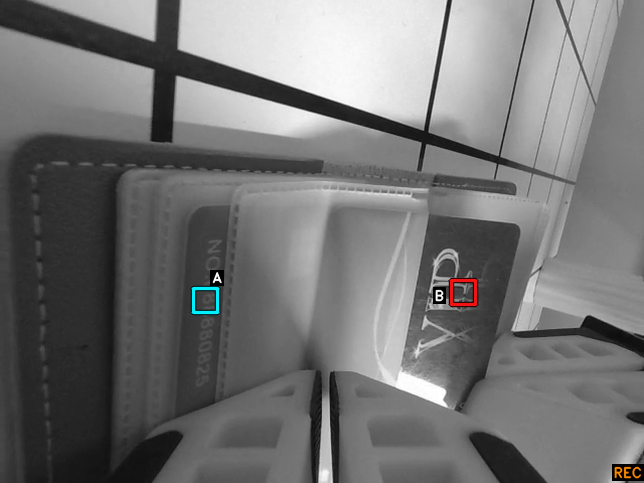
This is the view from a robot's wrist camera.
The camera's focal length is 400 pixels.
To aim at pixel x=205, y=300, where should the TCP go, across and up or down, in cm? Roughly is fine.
left 2 cm, then up 4 cm
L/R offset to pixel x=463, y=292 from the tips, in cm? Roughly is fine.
right 4 cm
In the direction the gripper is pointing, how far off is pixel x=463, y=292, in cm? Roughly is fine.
about 2 cm
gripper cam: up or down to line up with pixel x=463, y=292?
up
